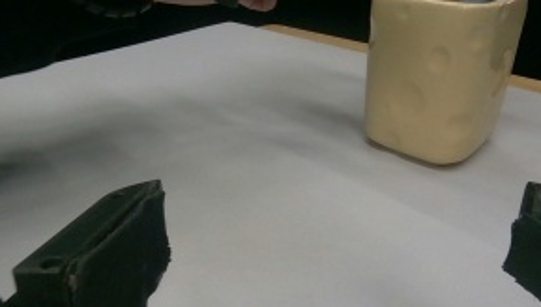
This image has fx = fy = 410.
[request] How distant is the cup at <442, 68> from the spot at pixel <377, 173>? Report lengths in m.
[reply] I'd say 0.082 m.
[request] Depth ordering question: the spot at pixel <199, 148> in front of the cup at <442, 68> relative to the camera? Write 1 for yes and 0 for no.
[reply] 0
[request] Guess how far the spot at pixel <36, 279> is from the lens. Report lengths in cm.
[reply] That's 6.2 cm.
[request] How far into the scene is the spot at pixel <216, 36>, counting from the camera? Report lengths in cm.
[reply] 63.7 cm, roughly.
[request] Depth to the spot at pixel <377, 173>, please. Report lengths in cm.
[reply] About 28.5 cm.
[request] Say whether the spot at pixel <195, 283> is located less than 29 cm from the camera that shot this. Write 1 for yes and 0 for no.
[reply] 1
